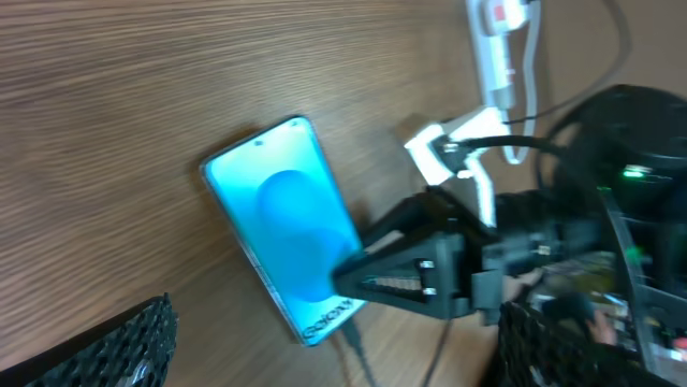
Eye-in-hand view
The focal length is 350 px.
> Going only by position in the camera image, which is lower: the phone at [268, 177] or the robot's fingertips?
the robot's fingertips
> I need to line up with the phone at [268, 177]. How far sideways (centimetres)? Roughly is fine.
4 to the left
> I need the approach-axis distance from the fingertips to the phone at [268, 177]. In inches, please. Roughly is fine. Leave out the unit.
5
